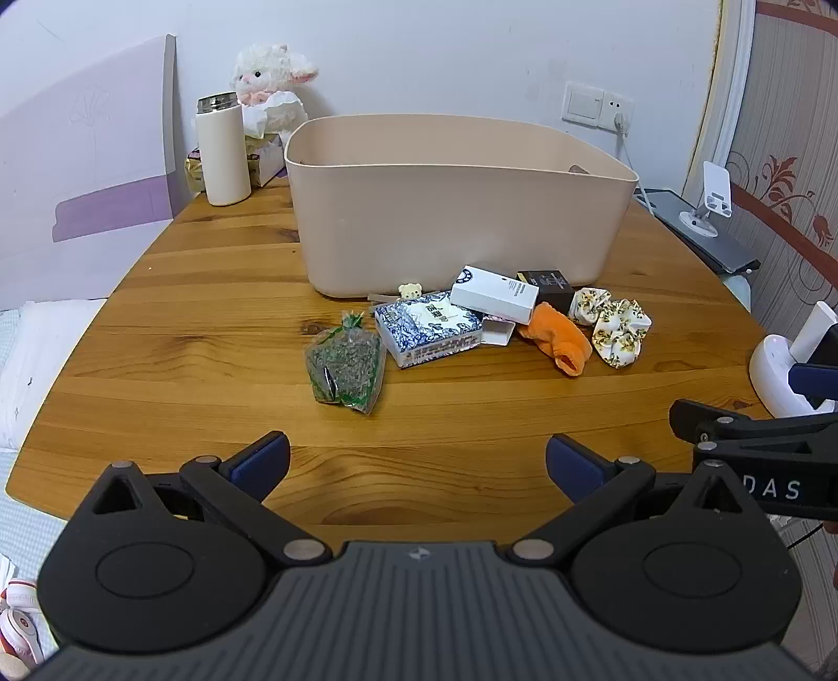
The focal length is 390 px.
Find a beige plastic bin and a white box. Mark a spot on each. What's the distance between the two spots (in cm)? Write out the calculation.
Beige plastic bin: pixel (399, 197), depth: about 24.5 cm
White box: pixel (493, 294), depth: about 26.8 cm
Difference across the image: about 8.9 cm
Depth difference = 26.8 - 24.5 = 2.3 cm
Straight-line distance = sqrt(difference across the image^2 + depth difference^2) = sqrt(8.9^2 + 2.3^2) = 9.2 cm
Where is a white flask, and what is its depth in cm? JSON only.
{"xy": [219, 126], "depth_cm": 38.8}
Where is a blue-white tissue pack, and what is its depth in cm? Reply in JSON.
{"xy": [420, 329], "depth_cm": 26.0}
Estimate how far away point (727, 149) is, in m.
0.652
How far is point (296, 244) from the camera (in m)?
0.384
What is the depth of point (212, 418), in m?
0.220
